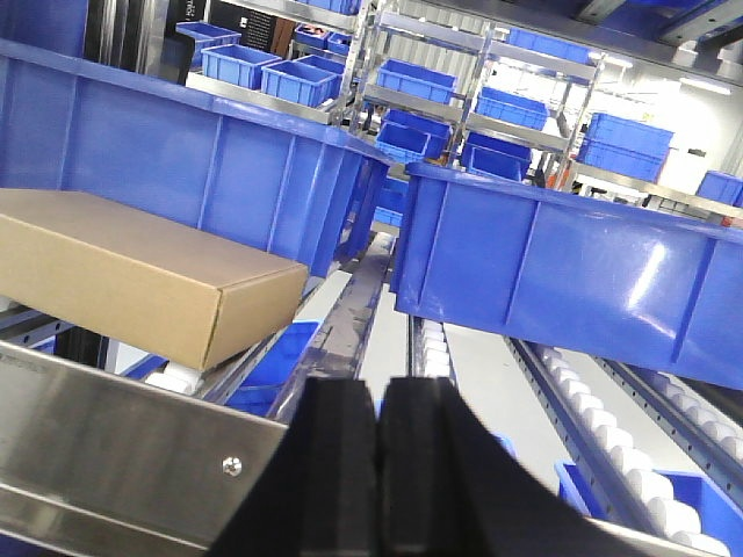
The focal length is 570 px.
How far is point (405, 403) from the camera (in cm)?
10.0
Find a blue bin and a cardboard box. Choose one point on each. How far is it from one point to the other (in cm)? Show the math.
Blue bin: at (496, 254), depth: about 64.4 cm
Cardboard box: at (187, 295), depth: about 34.7 cm
Difference across the image: about 25.3 cm
Depth difference = 64.4 - 34.7 = 29.7 cm
Straight-line distance = sqrt(difference across the image^2 + depth difference^2) = sqrt(25.3^2 + 29.7^2) = 39.0 cm
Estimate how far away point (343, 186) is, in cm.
55.1
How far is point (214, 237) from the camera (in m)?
0.495
